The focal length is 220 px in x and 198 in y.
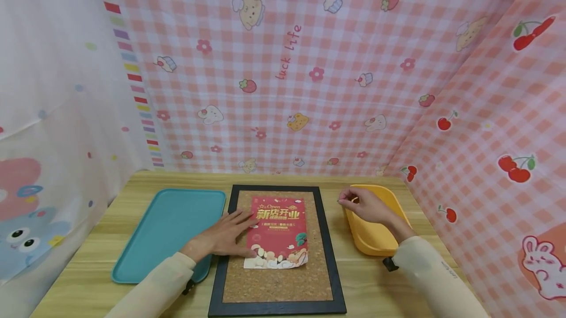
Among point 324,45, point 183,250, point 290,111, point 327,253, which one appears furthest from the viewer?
point 290,111

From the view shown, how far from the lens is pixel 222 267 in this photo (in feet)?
1.781

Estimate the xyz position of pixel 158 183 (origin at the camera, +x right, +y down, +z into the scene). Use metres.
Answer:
(-0.429, 0.092, 0.748)

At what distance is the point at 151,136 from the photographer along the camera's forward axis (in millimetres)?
706

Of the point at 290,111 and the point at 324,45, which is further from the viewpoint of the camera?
the point at 290,111

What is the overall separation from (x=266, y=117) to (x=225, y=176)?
28.2 cm

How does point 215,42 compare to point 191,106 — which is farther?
point 191,106

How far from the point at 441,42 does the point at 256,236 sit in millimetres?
712

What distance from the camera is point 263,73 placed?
57.5 centimetres

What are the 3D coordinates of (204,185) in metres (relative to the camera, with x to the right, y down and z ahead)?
(-0.274, 0.101, 0.750)

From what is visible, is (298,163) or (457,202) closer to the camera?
(457,202)

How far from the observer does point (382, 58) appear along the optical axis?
0.559 metres

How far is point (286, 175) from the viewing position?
817 millimetres

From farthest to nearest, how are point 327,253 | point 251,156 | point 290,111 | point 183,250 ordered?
point 251,156, point 290,111, point 327,253, point 183,250

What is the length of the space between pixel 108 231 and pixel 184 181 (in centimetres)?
24.7

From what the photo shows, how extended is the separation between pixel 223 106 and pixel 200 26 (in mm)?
217

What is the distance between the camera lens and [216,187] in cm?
74.6

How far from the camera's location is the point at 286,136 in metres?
0.730

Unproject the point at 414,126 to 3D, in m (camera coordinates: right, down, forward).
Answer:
(0.404, -0.112, 0.691)

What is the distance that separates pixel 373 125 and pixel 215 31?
0.527 m

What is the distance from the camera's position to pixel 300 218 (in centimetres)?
67.5

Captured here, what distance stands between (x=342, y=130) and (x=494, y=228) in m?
0.457

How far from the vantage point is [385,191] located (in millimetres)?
700
